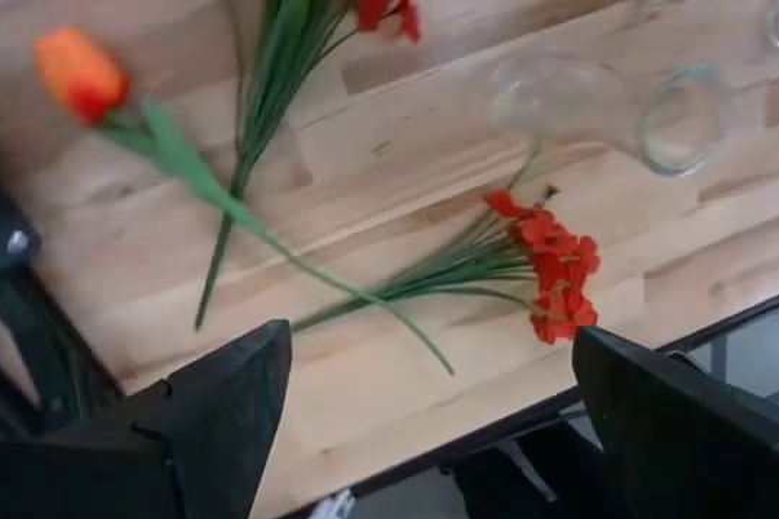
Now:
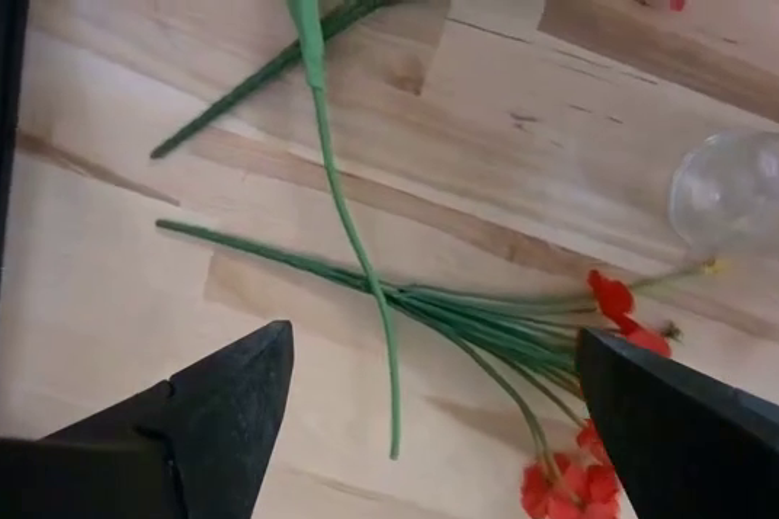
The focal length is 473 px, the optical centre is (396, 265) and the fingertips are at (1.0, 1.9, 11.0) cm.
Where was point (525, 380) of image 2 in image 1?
[489, 280]
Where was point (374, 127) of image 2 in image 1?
[303, 217]
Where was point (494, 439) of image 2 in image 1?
[501, 318]
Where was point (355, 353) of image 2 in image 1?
[391, 336]
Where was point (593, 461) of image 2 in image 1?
[562, 286]
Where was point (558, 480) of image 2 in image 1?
[547, 315]
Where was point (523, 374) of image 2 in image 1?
[484, 278]
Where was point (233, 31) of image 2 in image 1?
[185, 232]
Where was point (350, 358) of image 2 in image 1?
[391, 340]
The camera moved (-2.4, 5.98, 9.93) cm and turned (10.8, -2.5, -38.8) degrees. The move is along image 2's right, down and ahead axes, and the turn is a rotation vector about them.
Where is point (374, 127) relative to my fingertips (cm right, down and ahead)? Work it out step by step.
Match in image 1: (303, 217)
Lens distortion: small
Corrected for the turn = (303, 217) rotated by (-10.8, 2.5, 38.8) degrees = (345, 260)
Shift in y = 260 − 127 = 133 px
Pixels from centre = 260 − 265 = -5 px
Depth = (focal length × move down − pixels from centre × move ahead) / shift = (473 × 5.98 − (-5) × 9.93) / 133 = (2828.54 − (-49.65)) / 133 = 2878.19 / 133 = 21.6 cm
Right of the camera = (x − centre x) × depth / focal length = (374 − 396) × 21.6 / 473 = -1.0 cm
Down from the camera = (y − centre y) × depth / focal length = (127 − 265) × 21.6 / 473 = -6.3 cm
Offset = (right, down, depth) − fingertips = (-1.0, -6.3, 21.6) − (1.0, 1.9, 11.0) = (-2.0, -8.2, 10.6) cm
Would the fingertips close on that exact spot? no
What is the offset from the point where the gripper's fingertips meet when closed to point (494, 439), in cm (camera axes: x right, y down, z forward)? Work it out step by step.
Match in image 1: (501, 318)
Lens distortion: small
Corrected for the turn = (501, 318) rotated by (-10.8, 2.5, 38.8) degrees = (437, 471)
Shift in x = 437 − 494 = -57 px
Pixels from centre = 437 − 396 = 41 px
Depth = (focal length × move right − pixels from centre × move ahead) / shift = (473 × (-2.4) − 41 × 9.93) / (-57) = (-1135.2 − 407.13) / (-57) = -1542.33 / (-57) = 27.1 cm
Right of the camera = (x − centre x) × depth / focal length = (494 − 396) × 27.1 / 473 = 5.6 cm
Down from the camera = (y − centre y) × depth / focal length = (439 − 265) × 27.1 / 473 = 10.0 cm
Offset = (right, down, depth) − fingertips = (5.6, 10.0, 27.1) − (1.0, 1.9, 11.0) = (4.6, 8.1, 16.1) cm
Would the fingertips close on that exact spot? no
